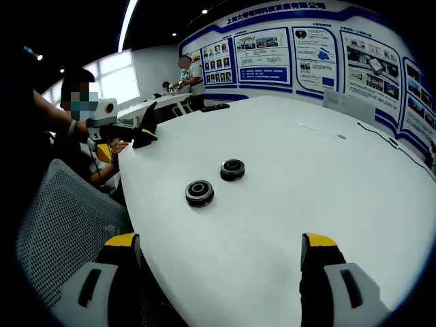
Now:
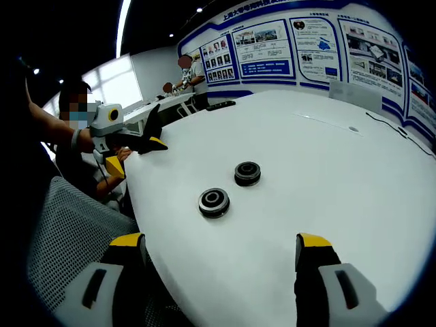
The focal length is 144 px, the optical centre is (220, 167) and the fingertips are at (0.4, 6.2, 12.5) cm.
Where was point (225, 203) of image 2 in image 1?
[209, 194]
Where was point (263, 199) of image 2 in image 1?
[248, 194]
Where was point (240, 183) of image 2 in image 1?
[225, 178]
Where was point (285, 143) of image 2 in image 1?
[272, 145]
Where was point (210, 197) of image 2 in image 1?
[196, 187]
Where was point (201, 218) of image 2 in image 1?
[187, 206]
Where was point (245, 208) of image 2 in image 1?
[229, 201]
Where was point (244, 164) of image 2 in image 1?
[229, 161]
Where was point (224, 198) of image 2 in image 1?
[209, 189]
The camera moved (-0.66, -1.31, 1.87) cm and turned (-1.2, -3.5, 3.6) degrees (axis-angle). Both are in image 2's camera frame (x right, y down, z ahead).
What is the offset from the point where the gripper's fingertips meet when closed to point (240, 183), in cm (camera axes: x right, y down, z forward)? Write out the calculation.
Match in image 1: (225, 178)
Lens distortion: small
With the camera's turn undone = (225, 178) rotated by (1.2, 3.5, -3.6) degrees = (234, 174)
Disparity in y = 174 − 183 = -9 px, too small to triangulate
Estimated depth ≈ 22.6 cm
Right of the camera = (x − centre x) × depth ÷ focal length = (240 − 220) × 22.6 ÷ 144 = 3.1 cm
Down from the camera = (y − centre y) × depth ÷ focal length = (183 − 167) × 22.6 ÷ 144 = 2.5 cm
From the fingertips = (right, down, depth) − fingertips = (3.1, 2.5, 22.6) − (0.4, 6.2, 12.5) = (2.7, -3.7, 10.1) cm
Would the fingertips close on that exact spot? no
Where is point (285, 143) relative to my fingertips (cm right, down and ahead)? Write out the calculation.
Match in image 1: (272, 145)
Lens distortion: small
With the camera's turn undone = (272, 145) rotated by (1.2, 3.5, -3.6) degrees = (281, 138)
Disparity in y = 138 − 143 = -5 px, too small to triangulate
Estimated depth ≈ 30.8 cm
Right of the camera ≈ 14.9 cm
Down from the camera ≈ -5.7 cm
From the fingertips = (right, down, depth) − fingertips = (14.9, -5.7, 30.8) − (0.4, 6.2, 12.5) = (14.5, -11.9, 18.3) cm
Would the fingertips close on that exact spot? no
